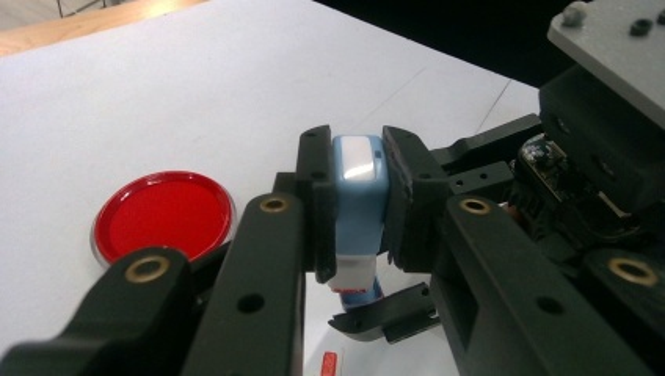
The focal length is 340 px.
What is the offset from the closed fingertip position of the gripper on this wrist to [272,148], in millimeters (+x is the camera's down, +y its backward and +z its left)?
(-28, -169, 54)

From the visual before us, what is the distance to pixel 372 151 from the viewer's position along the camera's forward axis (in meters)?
0.10

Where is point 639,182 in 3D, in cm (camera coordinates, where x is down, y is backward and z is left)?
(-0.2, -9.0, -8.1)

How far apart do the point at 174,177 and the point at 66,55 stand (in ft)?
0.71

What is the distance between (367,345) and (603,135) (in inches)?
5.64

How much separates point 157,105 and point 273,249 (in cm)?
28.1

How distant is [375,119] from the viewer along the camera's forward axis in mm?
323

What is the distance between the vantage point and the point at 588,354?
0.04 metres

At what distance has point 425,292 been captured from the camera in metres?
0.13

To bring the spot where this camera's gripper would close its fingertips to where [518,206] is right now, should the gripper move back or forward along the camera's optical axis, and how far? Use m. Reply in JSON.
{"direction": "forward", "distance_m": 0.036}

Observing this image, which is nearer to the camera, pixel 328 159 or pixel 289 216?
pixel 289 216

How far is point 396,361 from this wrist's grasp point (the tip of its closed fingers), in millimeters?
122

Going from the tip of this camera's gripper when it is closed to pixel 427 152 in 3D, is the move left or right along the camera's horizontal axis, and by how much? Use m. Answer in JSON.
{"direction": "right", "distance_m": 0.022}

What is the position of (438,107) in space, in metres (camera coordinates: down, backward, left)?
(-0.085, -0.355, -0.110)

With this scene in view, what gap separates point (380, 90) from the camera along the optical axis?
1.184 ft

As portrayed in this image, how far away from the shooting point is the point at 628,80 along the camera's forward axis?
0.266ft

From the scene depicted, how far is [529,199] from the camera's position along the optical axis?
138 mm

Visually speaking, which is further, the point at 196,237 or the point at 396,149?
the point at 196,237

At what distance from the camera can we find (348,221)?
101 mm

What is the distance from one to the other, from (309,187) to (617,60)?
83 millimetres

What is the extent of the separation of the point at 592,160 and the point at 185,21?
439 millimetres

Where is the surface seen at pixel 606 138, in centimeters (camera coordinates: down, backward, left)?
(-1.4, -9.4, -7.6)

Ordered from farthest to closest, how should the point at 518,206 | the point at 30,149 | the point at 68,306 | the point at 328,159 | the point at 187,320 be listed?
the point at 30,149 → the point at 68,306 → the point at 518,206 → the point at 328,159 → the point at 187,320

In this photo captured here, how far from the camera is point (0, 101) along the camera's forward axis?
26.9 cm

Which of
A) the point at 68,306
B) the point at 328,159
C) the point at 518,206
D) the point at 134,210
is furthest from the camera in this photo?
the point at 134,210

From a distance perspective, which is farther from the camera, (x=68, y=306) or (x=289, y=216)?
(x=68, y=306)
